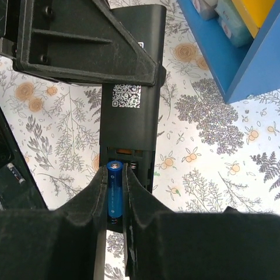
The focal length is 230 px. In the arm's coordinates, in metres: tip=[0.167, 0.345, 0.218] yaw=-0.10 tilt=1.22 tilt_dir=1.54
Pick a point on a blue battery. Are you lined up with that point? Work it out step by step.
Blue battery: at (115, 195)
Going straight down, the gripper lands at: (116, 172)
Gap right in the picture ~ 0.001 m
Gap up in the picture ~ -0.015 m
Picture right, in the arm's axes = (cos(yaw), sin(yaw)) = (cos(-0.10), sin(-0.10)) = (0.995, -0.100)
Picture up, in the arm's axes = (-sin(yaw), cos(yaw)) = (0.100, 0.995)
Move = gap right * picture right + gap up * picture up = 0.001 * (0.995, -0.100) + (-0.015) * (0.100, 0.995) = (-0.001, -0.015) m
Goal = tip + move = (0.167, 0.345) + (-0.001, -0.015) = (0.166, 0.330) m
Length of the move = sqrt((-0.001)**2 + (-0.015)**2) = 0.015 m
Lined up (within 0.02 m)? 0.015 < 0.02, so yes
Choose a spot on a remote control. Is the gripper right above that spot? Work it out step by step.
Remote control: at (129, 125)
Going straight down, the gripper lands at: (116, 172)
Gap right in the picture ~ 0.011 m
Gap up in the picture ~ 0.027 m
Picture right, in the arm's axes = (cos(yaw), sin(yaw)) = (cos(-0.10), sin(-0.10)) = (0.995, -0.100)
Picture up, in the arm's axes = (-sin(yaw), cos(yaw)) = (0.100, 0.995)
Move = gap right * picture right + gap up * picture up = 0.011 * (0.995, -0.100) + 0.027 * (0.100, 0.995) = (0.014, 0.026) m
Goal = tip + move = (0.167, 0.345) + (0.014, 0.026) = (0.181, 0.371) m
Length of the move = sqrt(0.014**2 + 0.026**2) = 0.030 m
Lined up (within 0.02 m)? 0.030 >= 0.02, so no
